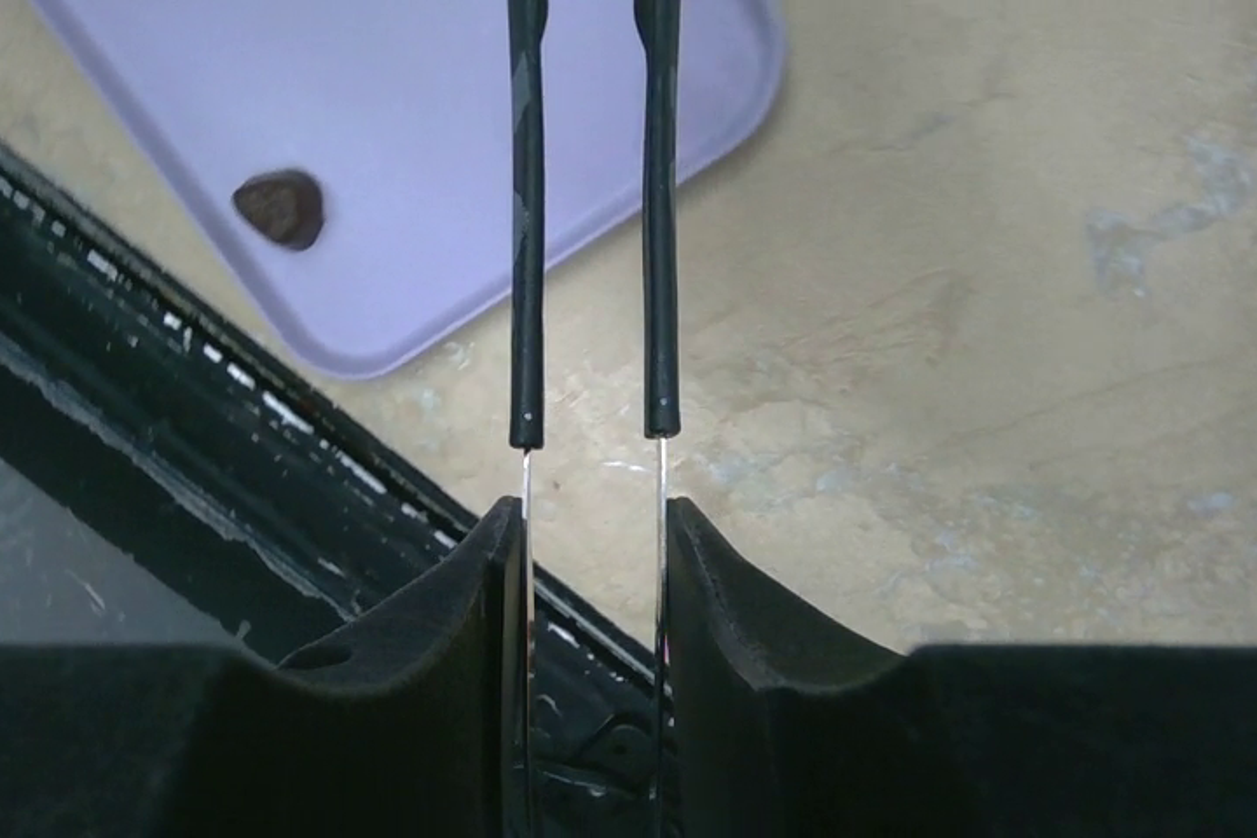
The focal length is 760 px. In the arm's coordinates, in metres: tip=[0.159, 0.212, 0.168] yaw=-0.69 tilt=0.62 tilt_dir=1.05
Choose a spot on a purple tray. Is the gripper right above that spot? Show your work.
Purple tray: at (351, 91)
Where the gripper would land: (648, 354)
Error right in the picture: about -0.111 m
Error up in the picture: about 0.098 m
Picture right, in the arm's axes = (cos(yaw), sin(yaw)) = (cos(-0.69), sin(-0.69)) = (0.771, -0.637)
Picture up, in the arm's axes = (-sin(yaw), cos(yaw)) = (0.637, 0.771)
Move = error right * picture right + error up * picture up = -0.111 * (0.771, -0.637) + 0.098 * (0.637, 0.771) = (-0.023, 0.146) m
New position = tip + move = (0.159, 0.212) + (-0.023, 0.146) = (0.136, 0.358) m
Distance to move = sqrt((-0.023)^2 + 0.146^2) = 0.148 m
Lined up (within 0.02 m)? 0.148 >= 0.02, so no
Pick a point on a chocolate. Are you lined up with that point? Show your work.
Chocolate: at (278, 199)
Where the gripper would land: (648, 354)
Error right in the picture: about -0.138 m
Error up in the picture: about 0.060 m
Picture right, in the arm's axes = (cos(yaw), sin(yaw)) = (cos(-0.69), sin(-0.69)) = (0.771, -0.637)
Picture up, in the arm's axes = (-sin(yaw), cos(yaw)) = (0.637, 0.771)
Move = error right * picture right + error up * picture up = -0.138 * (0.771, -0.637) + 0.060 * (0.637, 0.771) = (-0.068, 0.134) m
New position = tip + move = (0.159, 0.212) + (-0.068, 0.134) = (0.091, 0.346) m
Distance to move = sqrt((-0.068)^2 + 0.134^2) = 0.150 m
Lined up (within 0.02 m)? 0.150 >= 0.02, so no
